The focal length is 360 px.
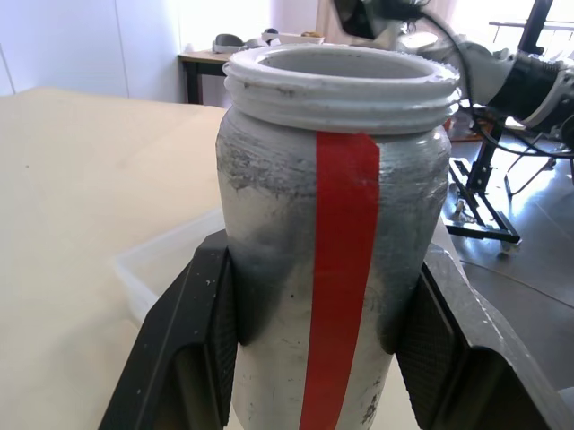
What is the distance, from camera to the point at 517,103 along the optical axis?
357mm

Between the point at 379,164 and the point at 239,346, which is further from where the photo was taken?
the point at 239,346

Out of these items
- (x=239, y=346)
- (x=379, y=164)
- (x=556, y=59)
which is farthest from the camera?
(x=556, y=59)

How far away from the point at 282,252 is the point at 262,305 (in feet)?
0.047

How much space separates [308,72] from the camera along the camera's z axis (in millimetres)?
77

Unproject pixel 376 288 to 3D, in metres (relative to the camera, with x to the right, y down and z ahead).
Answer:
(0.016, 0.013, 0.065)

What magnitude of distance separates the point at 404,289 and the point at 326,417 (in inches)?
1.53

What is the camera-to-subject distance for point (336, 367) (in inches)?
2.93

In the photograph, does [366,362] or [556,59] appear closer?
[366,362]

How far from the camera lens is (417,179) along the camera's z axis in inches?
2.32

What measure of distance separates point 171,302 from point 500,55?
0.398m

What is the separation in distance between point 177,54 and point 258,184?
3.794 ft

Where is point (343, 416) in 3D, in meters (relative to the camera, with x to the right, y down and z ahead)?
(0.014, 0.049, 0.085)

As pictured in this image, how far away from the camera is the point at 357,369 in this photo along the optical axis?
0.251ft

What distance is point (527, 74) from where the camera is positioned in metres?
0.343

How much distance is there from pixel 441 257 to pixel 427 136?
28mm

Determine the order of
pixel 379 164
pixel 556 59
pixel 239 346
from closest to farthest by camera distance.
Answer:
pixel 379 164
pixel 239 346
pixel 556 59

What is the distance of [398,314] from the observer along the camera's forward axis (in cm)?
7.2

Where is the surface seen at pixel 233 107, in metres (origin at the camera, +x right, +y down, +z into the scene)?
(-0.010, -0.021, 0.066)

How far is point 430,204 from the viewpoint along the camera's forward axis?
0.201 feet

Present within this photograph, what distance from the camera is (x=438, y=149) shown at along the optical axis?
6.1cm

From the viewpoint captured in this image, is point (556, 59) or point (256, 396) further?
point (556, 59)

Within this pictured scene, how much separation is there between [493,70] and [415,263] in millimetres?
364
